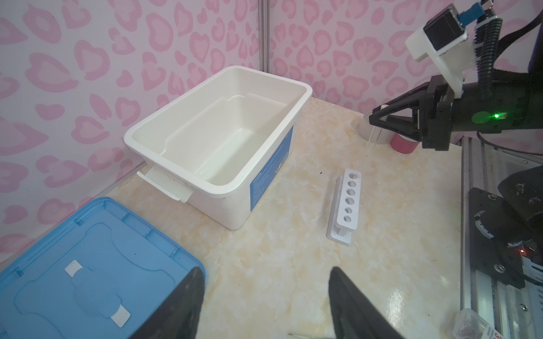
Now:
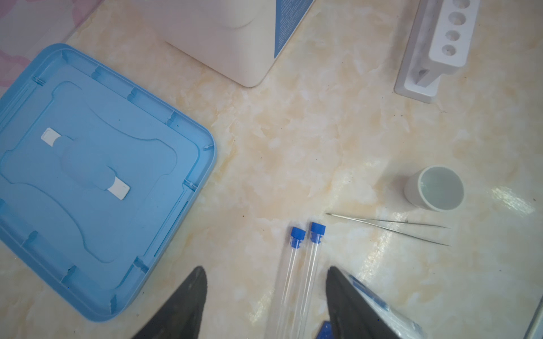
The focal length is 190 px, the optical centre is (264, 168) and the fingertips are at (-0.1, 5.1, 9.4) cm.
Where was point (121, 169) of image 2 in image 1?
[126, 297]
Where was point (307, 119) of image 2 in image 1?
[272, 253]
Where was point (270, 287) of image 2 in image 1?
out of view
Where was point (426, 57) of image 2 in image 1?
[336, 222]
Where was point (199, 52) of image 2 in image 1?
[201, 206]
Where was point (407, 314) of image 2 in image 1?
out of view
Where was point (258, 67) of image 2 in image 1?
[240, 217]
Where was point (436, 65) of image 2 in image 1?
[343, 227]
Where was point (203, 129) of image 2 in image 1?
[198, 261]
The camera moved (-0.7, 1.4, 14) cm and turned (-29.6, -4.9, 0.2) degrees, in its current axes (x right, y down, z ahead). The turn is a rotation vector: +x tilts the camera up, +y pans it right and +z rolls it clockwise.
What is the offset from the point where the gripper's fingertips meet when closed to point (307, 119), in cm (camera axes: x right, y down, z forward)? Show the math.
Match in image 1: (272, 253)
Lens distortion: small, but non-square pixels can throw off triangulation
Depth: about 25.3 cm
Right of the camera: about 5.8 cm
Down from the camera: about -6.2 cm
Offset = (right, down, depth) - fingertips = (5.8, -6.2, 25.3) - (-0.1, 5.1, 9.4) = (5.9, -11.3, 15.9) cm
Between the fingers? no
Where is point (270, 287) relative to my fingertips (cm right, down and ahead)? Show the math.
Match in image 1: out of view, so can't triangulate
Depth: about 21.8 cm
Right of the camera: about 0.8 cm
Down from the camera: about 12.7 cm
Offset = (right, down, depth) - fingertips = (0.8, 12.7, 21.8) - (-0.1, 5.1, 9.4) = (0.9, 7.6, 12.4) cm
Between the fingers? no
